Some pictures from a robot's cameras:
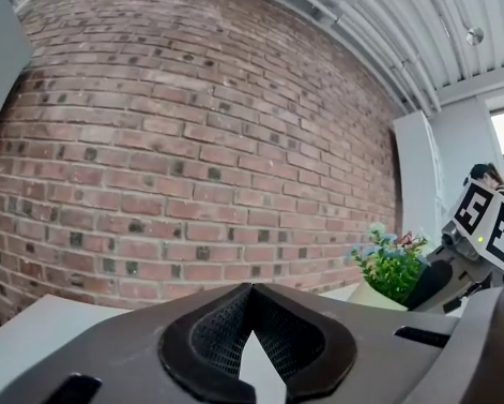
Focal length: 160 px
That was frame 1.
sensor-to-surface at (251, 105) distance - 529 millimeters.
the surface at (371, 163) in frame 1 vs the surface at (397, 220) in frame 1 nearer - The surface at (371, 163) in frame 1.
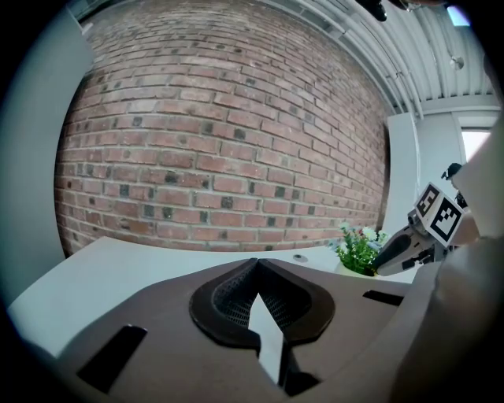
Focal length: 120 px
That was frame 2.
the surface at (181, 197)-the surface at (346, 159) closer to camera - The surface at (181, 197).
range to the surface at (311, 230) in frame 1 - 604 millimeters.
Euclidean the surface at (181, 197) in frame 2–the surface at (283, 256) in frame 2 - 404 millimeters.
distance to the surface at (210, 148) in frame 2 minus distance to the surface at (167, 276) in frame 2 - 129 millimeters.
